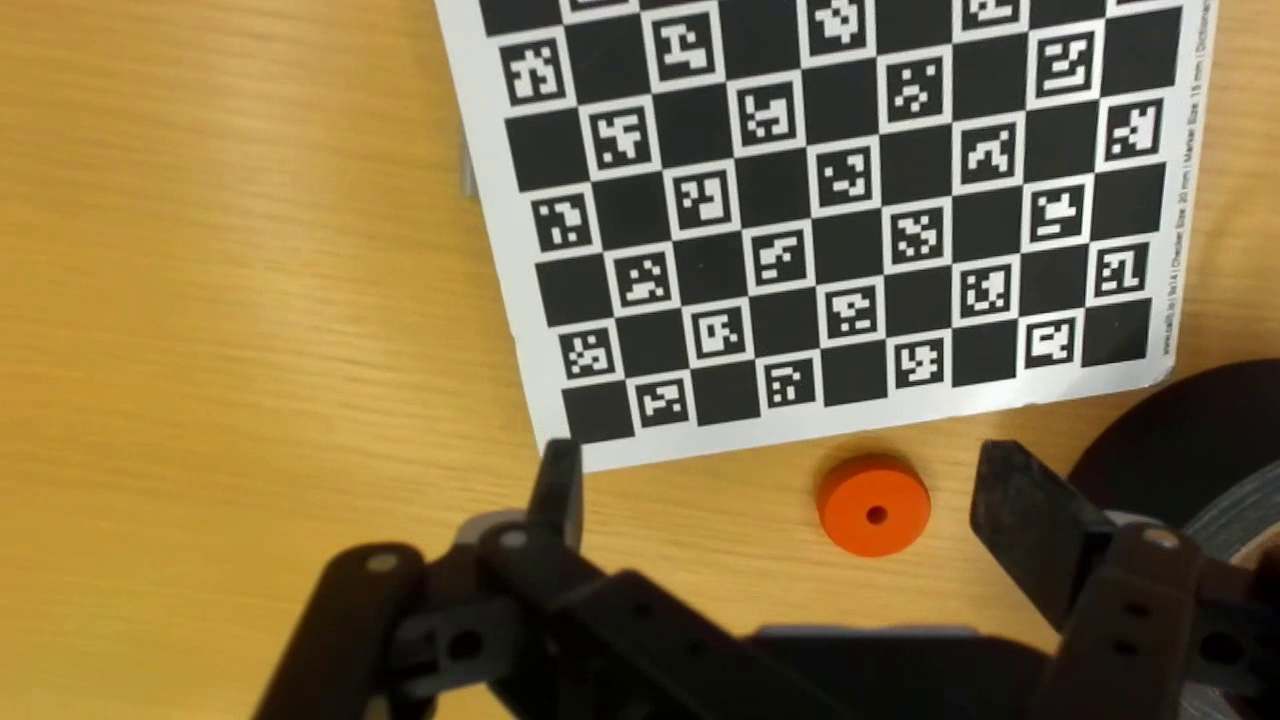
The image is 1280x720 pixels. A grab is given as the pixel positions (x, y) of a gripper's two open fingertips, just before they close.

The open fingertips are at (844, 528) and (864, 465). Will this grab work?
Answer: No

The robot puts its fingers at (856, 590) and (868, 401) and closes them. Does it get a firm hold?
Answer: No

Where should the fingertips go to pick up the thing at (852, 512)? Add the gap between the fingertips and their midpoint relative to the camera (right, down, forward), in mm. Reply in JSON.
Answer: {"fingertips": [[792, 531], [952, 468]], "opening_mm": 58, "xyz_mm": [79, 47, 254]}

